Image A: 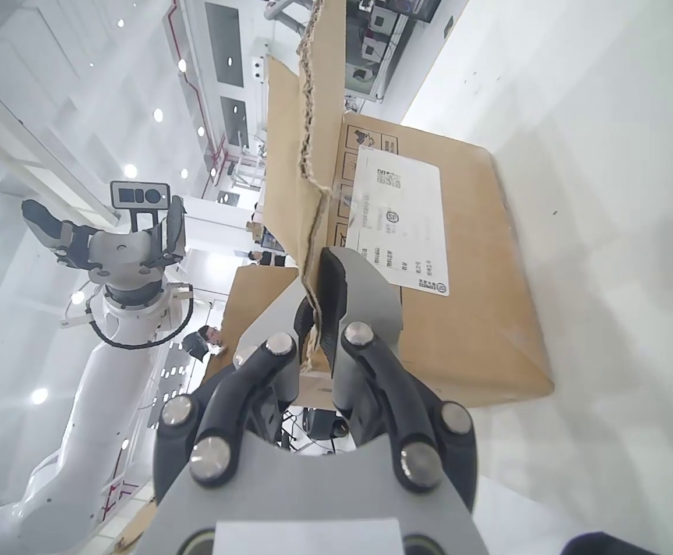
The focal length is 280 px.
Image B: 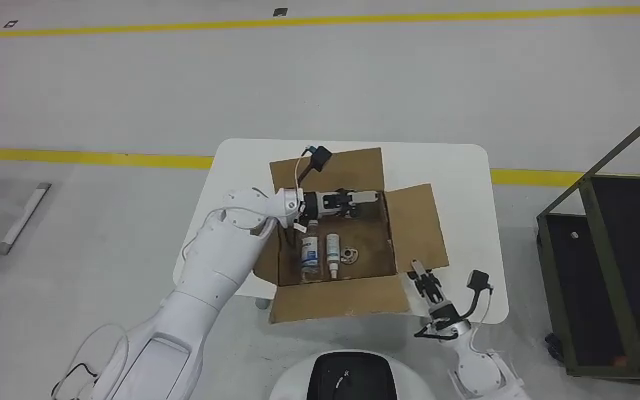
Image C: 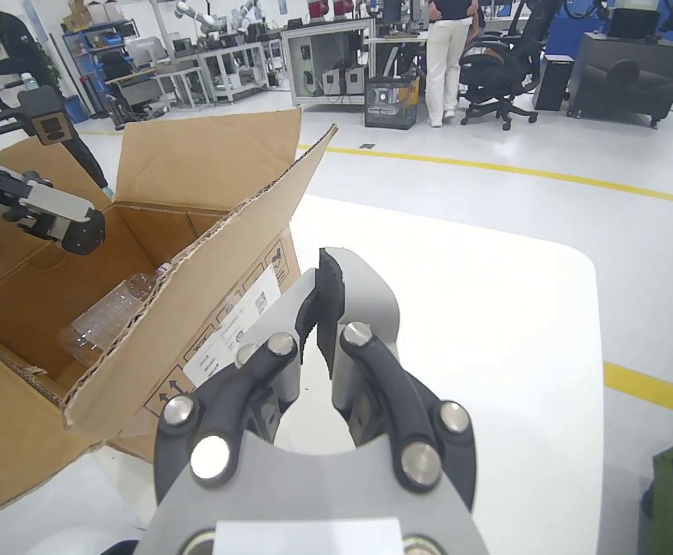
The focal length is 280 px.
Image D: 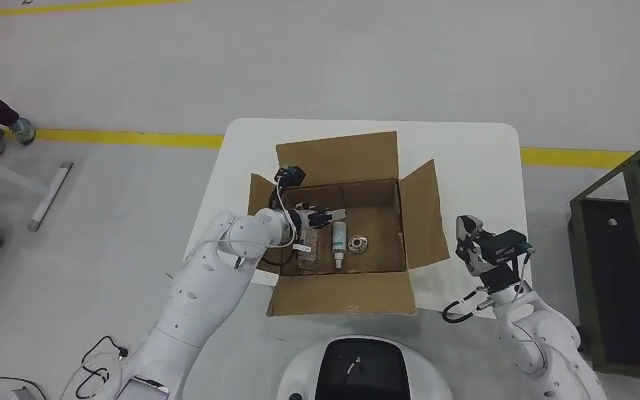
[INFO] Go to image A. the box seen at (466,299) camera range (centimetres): 19
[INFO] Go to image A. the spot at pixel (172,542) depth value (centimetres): 5
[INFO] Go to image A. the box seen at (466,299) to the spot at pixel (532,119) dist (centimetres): 18
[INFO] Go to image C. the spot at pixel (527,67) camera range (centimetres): 214
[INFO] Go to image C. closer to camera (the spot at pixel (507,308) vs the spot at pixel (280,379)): spot at pixel (280,379)
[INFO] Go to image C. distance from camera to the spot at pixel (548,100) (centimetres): 241
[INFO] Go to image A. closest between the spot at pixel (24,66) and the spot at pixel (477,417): spot at pixel (477,417)
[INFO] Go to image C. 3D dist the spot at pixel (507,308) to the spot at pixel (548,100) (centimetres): 307
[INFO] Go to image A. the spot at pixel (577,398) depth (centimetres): 16
